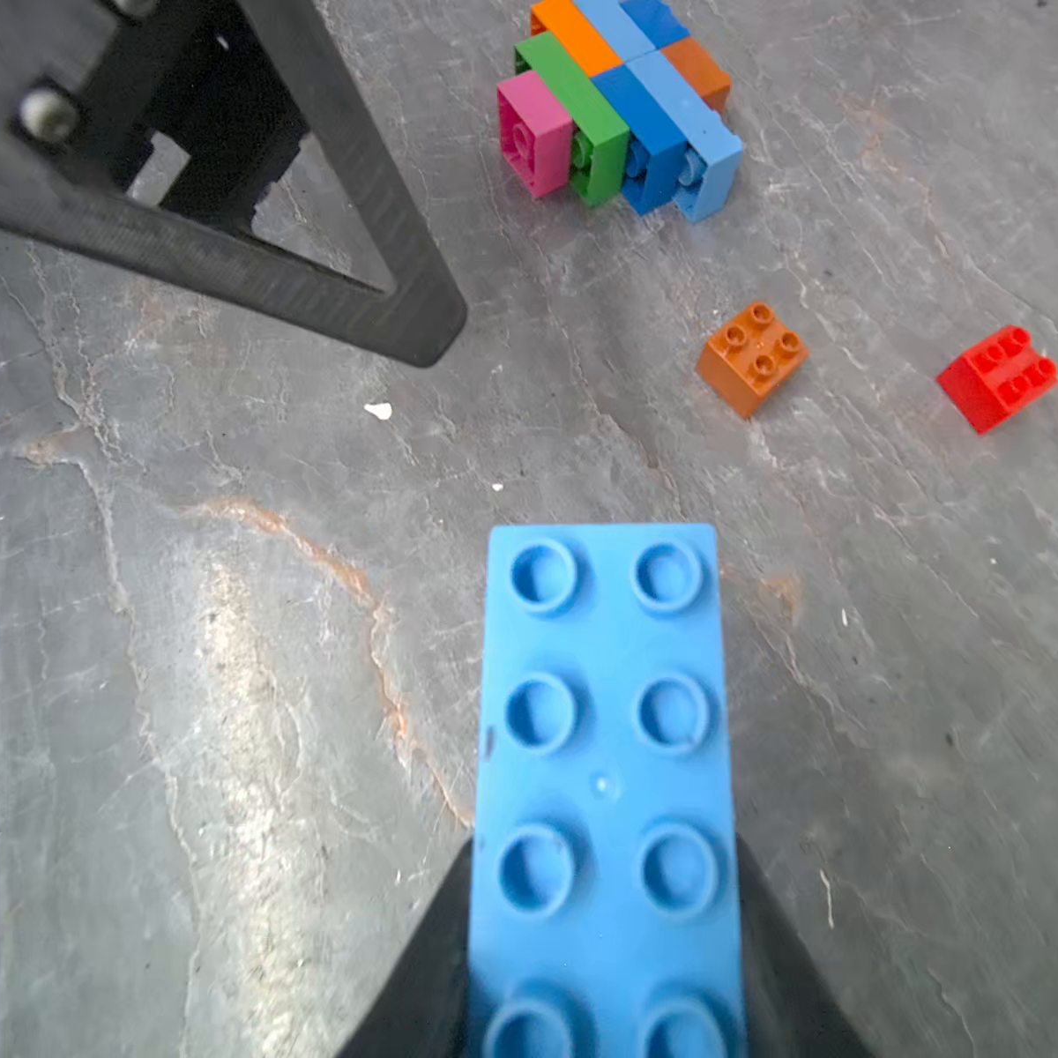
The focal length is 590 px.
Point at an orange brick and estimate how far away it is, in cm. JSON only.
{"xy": [748, 358], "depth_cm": 24.1}
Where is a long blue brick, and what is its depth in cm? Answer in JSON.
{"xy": [659, 141], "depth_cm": 25.4}
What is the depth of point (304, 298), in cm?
10.9
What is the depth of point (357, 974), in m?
0.18
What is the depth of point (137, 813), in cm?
18.7
